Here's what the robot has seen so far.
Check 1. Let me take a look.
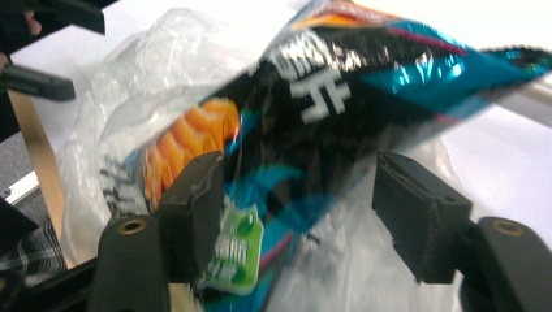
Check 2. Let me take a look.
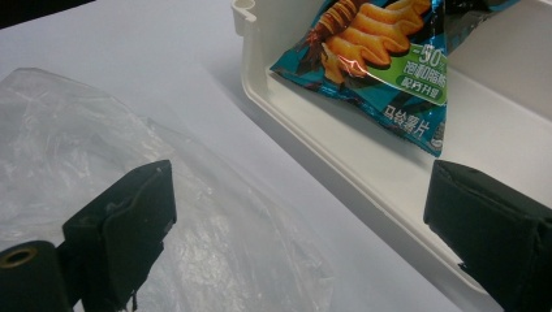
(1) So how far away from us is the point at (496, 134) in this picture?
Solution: 10.0 in, roughly.
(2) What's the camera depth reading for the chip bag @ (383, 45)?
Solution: The depth is 8.7 in.
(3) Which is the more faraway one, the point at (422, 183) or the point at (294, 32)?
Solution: Probably the point at (294, 32).
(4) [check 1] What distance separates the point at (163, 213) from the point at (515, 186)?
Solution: Roughly 8.6 in in a straight line.
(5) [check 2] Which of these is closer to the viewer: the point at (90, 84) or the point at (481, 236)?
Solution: The point at (481, 236) is in front.
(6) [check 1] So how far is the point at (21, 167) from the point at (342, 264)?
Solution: approx 55.9 in
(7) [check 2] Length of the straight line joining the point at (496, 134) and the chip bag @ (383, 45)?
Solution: About 5.4 in apart.
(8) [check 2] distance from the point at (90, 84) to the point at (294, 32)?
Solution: Approximately 8.7 in.
